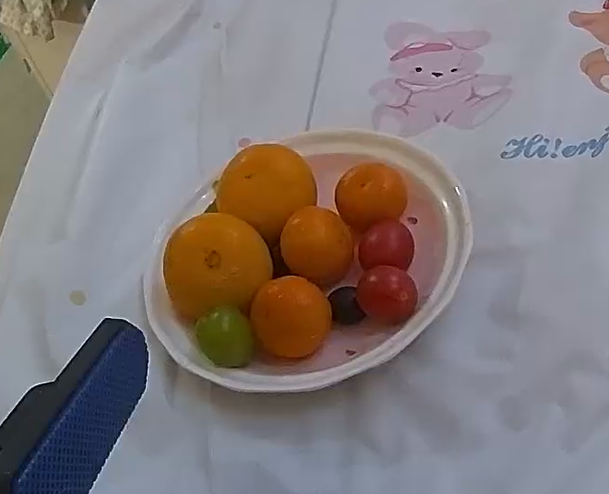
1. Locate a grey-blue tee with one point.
no grey-blue tee in view
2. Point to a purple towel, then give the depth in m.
can't see any purple towel
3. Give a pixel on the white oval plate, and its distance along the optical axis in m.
x=448, y=194, 0.32 m
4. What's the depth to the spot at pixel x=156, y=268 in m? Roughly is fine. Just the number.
0.35
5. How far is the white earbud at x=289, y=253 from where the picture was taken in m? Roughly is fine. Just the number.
white earbud not visible
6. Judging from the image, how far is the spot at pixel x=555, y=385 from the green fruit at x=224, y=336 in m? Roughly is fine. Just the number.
0.16
